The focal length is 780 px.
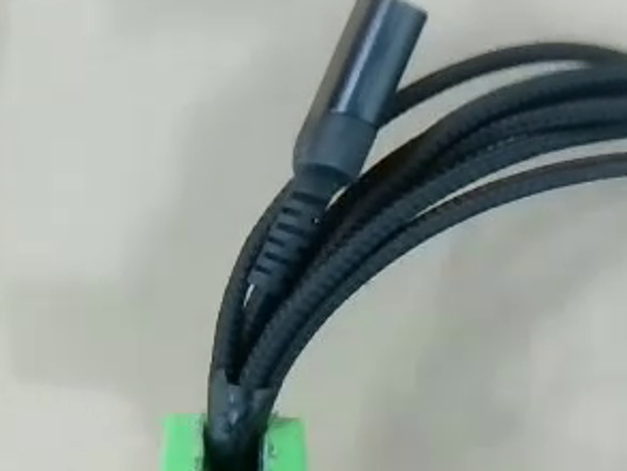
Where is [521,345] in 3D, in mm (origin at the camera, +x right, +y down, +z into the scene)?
(53, 28, 192)

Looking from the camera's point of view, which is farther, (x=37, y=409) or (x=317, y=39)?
(x=37, y=409)

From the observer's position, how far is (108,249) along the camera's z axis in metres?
0.184

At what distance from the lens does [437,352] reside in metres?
0.192

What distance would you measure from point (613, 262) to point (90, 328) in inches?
5.23

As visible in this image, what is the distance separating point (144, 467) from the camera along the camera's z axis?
0.199 meters

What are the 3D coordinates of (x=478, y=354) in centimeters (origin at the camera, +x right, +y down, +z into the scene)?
(4.2, 3.0, 19.2)

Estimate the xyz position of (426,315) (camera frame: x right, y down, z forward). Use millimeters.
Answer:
(28, 20, 189)

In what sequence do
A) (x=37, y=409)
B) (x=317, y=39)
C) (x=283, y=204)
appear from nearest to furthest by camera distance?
(x=283, y=204), (x=317, y=39), (x=37, y=409)

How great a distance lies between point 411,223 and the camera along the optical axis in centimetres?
13.7

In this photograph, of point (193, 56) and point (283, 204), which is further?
point (193, 56)

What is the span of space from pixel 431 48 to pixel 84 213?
91 mm

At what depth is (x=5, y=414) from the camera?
0.195 meters

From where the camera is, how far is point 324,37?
173 millimetres

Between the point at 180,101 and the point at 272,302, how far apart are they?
0.065 meters

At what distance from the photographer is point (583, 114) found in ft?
0.453

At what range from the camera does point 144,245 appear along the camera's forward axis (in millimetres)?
184

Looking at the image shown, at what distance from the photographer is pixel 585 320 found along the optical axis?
0.191 meters

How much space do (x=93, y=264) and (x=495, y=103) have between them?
103 millimetres

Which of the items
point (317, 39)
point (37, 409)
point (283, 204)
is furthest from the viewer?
point (37, 409)

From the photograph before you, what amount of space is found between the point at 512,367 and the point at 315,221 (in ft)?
0.292

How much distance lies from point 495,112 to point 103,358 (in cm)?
11.5
